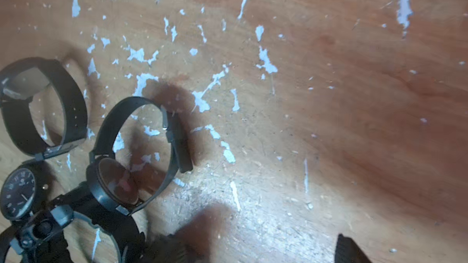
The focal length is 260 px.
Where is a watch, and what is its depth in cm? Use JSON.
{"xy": [26, 77], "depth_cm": 19.9}
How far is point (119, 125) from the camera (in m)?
0.19
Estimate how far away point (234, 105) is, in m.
0.18
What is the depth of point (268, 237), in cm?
17.4
